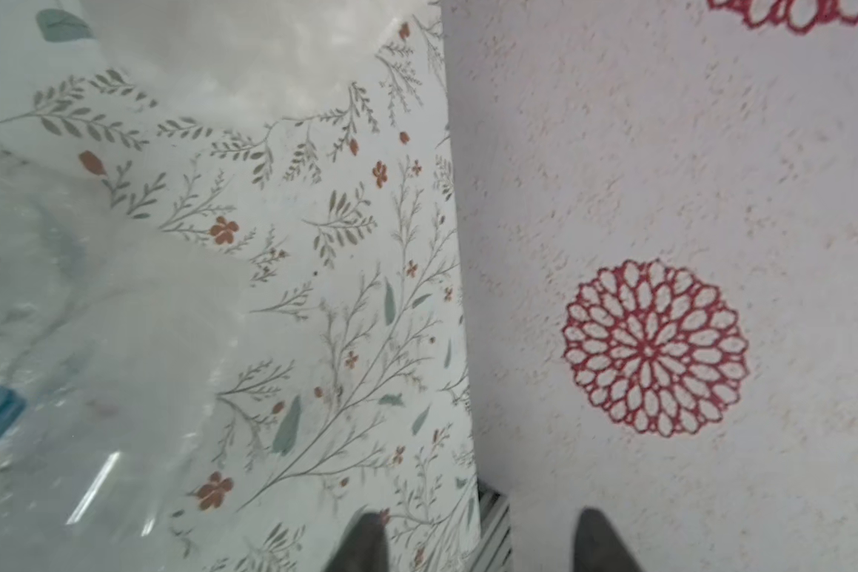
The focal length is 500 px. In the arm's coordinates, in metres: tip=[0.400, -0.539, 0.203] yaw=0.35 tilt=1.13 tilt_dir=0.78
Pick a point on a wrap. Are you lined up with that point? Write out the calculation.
Wrap: pixel (41, 274)
Going straight down, the gripper lands at: (31, 381)
Gap right in the image ≈ 0.005 m
Gap up in the image ≈ 0.037 m
Image right, in the arm's axes = (cos(yaw), sin(yaw)) = (cos(0.35), sin(0.35)) = (0.939, 0.343)
Image up, in the arm's axes = (-sin(yaw), cos(yaw)) = (-0.343, 0.939)
Move = gap right * image right + gap up * image up = 0.005 * (0.939, 0.343) + 0.037 * (-0.343, 0.939) = (-0.008, 0.036) m
Target = tip + move = (0.400, -0.539) + (-0.008, 0.036) = (0.392, -0.503) m
Length of the move = sqrt((-0.008)^2 + 0.036^2) = 0.037 m
Lined up (within 0.02 m)? 0.037 >= 0.02, so no
